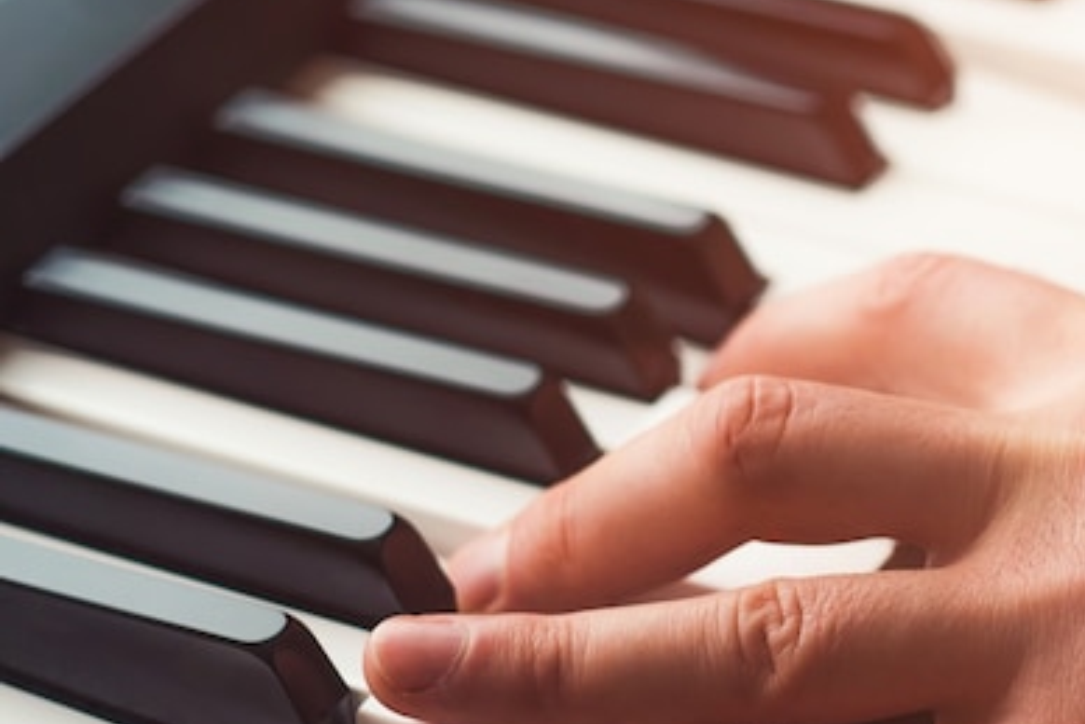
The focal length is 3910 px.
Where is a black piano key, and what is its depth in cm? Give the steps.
Position in the image: (398, 278)
Edge pixels: (124, 205), (678, 356)
Size in pixels = √((678 - 124)² + (356 - 205)²) = 574 px
Real size ≈ 7.6 cm
Distance from the camera = focal length · real size / size in pixels = 3910 · 7.6 / 574 = 51.8 cm
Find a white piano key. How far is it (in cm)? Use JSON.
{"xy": [773, 194], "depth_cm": 55.9}
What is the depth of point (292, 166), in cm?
54.4
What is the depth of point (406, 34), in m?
0.573
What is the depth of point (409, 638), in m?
0.451
